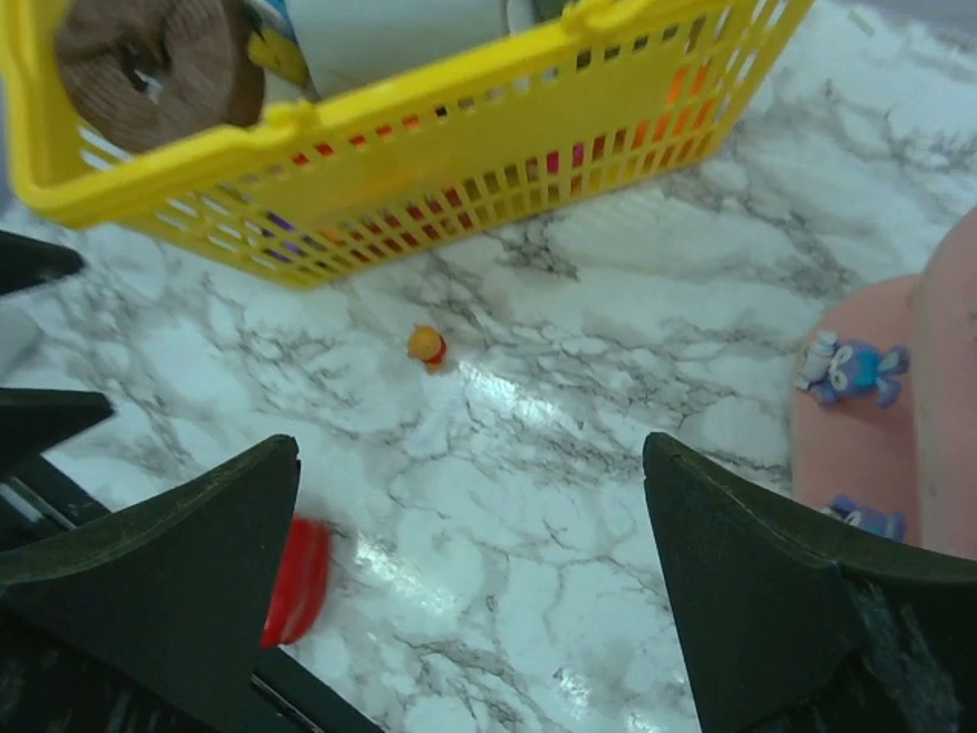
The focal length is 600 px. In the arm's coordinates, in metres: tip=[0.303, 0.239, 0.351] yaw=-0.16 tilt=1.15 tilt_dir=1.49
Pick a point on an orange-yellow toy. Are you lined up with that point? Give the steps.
Orange-yellow toy: pixel (425, 347)
Spot straight below the gripper: (554, 507)
Offset right in the picture ≈ -0.090 m
Offset up in the picture ≈ 0.117 m
Picture right, in the arm's axes = (cos(yaw), sin(yaw)) = (cos(-0.16), sin(-0.16)) = (0.987, -0.159)
Picture up, in the arm's axes = (-sin(yaw), cos(yaw)) = (0.159, 0.987)
Move = offset right * picture right + offset up * picture up = -0.090 * (0.987, -0.159) + 0.117 * (0.159, 0.987) = (-0.070, 0.130) m
New position = tip + move = (0.303, 0.239) + (-0.070, 0.130) = (0.233, 0.369) m
Distance to move = sqrt((-0.070)^2 + 0.130^2) = 0.148 m
Lined up (within 0.02 m)? 0.148 >= 0.02, so no
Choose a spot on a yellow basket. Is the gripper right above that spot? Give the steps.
Yellow basket: pixel (619, 92)
Spot straight below the gripper: (554, 507)
Offset right in the picture ≈ 0.058 m
Offset up in the picture ≈ 0.227 m
Picture right, in the arm's axes = (cos(yaw), sin(yaw)) = (cos(-0.16), sin(-0.16)) = (0.987, -0.159)
Picture up, in the arm's axes = (-sin(yaw), cos(yaw)) = (0.159, 0.987)
Move = offset right * picture right + offset up * picture up = 0.058 * (0.987, -0.159) + 0.227 * (0.159, 0.987) = (0.093, 0.215) m
New position = tip + move = (0.303, 0.239) + (0.093, 0.215) = (0.396, 0.454) m
Distance to move = sqrt(0.093^2 + 0.215^2) = 0.234 m
Lined up (within 0.02 m)? 0.234 >= 0.02, so no
